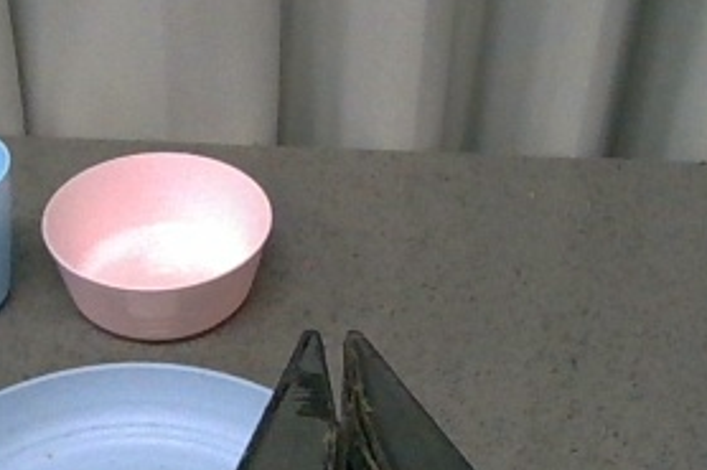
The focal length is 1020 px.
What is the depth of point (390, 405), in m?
0.09
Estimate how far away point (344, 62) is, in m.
0.67
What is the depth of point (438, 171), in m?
0.66
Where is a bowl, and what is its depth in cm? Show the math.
Location: (156, 237)
Endpoints: (47, 246), (263, 246)
Apparent span = 263 - 47 = 216 px
Real span ≈ 11.5 cm
Depth = focal length × real span / apparent span = 1020 × 11.5 / 216 = 54.3 cm
